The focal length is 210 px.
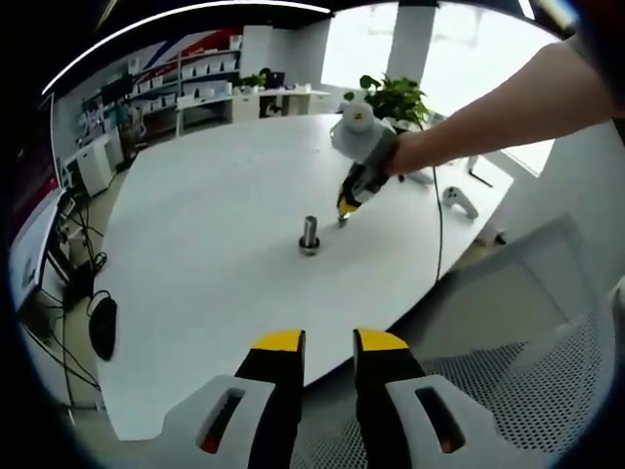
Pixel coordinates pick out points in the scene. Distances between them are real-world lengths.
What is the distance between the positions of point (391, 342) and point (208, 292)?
0.280 meters

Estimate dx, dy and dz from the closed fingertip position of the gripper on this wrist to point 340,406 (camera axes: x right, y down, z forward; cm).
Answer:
(1.9, 15.1, 6.3)

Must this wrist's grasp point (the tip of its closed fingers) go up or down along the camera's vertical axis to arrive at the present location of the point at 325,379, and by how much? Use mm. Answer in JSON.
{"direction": "down", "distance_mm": 124}

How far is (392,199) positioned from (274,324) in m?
0.413

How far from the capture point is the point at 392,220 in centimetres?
45.0

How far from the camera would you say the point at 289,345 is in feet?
0.300

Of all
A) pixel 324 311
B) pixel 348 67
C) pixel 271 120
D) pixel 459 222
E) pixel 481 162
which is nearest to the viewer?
pixel 324 311

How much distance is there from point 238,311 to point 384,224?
0.332 meters

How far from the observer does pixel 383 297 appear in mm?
306

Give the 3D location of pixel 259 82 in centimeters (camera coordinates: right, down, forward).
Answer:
(-105.6, -244.3, 244.7)

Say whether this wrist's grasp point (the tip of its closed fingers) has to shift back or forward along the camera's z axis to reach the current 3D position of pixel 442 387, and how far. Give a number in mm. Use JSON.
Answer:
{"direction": "back", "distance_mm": 75}

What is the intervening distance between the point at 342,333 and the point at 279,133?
84.7 cm

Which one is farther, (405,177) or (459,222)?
(405,177)

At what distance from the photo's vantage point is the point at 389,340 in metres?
0.091

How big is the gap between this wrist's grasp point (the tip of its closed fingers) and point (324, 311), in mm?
164

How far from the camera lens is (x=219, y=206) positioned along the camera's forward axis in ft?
1.362

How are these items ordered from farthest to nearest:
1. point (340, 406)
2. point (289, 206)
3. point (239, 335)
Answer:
point (289, 206), point (239, 335), point (340, 406)

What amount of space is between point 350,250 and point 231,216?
0.815ft

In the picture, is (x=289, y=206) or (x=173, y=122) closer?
(x=289, y=206)

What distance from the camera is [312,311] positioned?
10.92 inches

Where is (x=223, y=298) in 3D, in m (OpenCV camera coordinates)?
(-0.152, 0.088, 0.269)

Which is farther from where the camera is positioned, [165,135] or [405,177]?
[165,135]

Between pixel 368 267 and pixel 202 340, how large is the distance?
0.285m

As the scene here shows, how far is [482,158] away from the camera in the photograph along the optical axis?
1.285m

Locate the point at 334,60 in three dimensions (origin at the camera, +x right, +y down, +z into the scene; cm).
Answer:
(15.5, -347.6, 292.9)

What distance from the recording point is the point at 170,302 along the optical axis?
0.243 metres

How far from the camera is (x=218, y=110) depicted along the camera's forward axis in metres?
3.773
